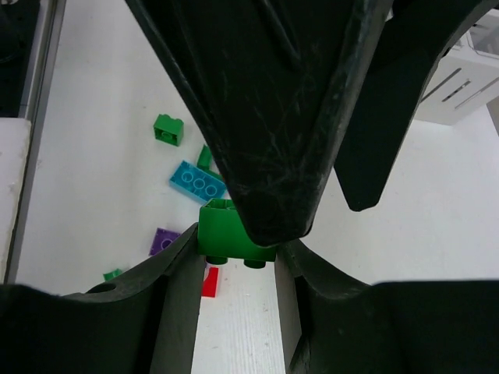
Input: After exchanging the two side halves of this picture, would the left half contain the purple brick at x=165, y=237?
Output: no
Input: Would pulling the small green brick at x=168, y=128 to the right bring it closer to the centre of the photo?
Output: yes
